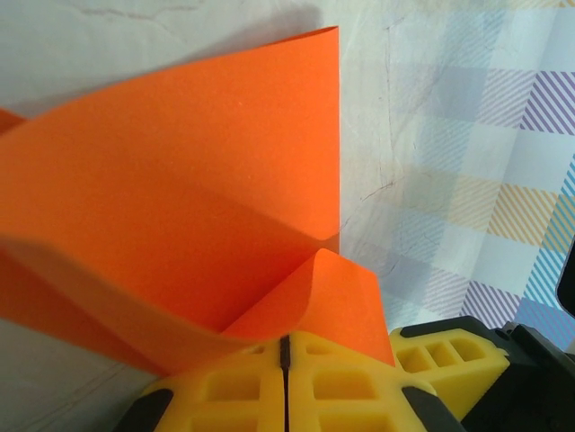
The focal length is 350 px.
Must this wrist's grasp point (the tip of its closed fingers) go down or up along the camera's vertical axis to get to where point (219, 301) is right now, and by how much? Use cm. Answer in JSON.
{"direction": "up", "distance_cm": 1.8}

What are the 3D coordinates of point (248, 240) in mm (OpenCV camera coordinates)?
(-7, 5, 72)

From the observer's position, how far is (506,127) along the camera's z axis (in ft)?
1.264

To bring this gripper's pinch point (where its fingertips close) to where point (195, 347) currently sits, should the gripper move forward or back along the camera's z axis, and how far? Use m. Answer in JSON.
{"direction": "back", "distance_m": 0.024}

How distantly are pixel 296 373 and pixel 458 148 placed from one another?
0.201m

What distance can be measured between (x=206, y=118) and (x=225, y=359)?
4.9 centimetres

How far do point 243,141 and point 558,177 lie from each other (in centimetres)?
63.4

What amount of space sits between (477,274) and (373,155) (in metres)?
0.594

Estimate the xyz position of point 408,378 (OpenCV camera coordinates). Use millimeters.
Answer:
(24, 30, 66)

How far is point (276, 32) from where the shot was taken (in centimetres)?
6.6

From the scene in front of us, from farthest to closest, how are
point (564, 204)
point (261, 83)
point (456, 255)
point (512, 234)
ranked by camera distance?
point (512, 234), point (564, 204), point (456, 255), point (261, 83)

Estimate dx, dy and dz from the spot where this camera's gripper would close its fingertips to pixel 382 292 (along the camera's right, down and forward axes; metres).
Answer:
(0.048, 0.002, 0.080)

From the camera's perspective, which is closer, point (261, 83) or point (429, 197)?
point (261, 83)

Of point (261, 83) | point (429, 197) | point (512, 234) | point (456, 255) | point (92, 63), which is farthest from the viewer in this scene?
point (512, 234)

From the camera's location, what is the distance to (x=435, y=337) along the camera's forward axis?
13.9 centimetres

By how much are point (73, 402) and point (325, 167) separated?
0.068 m

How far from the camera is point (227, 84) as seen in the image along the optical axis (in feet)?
0.188

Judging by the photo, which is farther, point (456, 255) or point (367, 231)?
point (456, 255)

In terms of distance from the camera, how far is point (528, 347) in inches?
5.57

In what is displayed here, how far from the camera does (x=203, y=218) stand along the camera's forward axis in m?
0.061

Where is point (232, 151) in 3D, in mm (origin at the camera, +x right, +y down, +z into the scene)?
(-9, -11, 62)

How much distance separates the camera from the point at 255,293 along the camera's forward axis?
8.0 cm

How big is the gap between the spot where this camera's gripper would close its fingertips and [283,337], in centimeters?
1.1

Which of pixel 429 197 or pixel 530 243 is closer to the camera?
pixel 429 197

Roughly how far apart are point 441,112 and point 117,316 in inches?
6.52

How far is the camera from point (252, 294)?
0.079 meters

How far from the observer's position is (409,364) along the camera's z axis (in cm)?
13.5
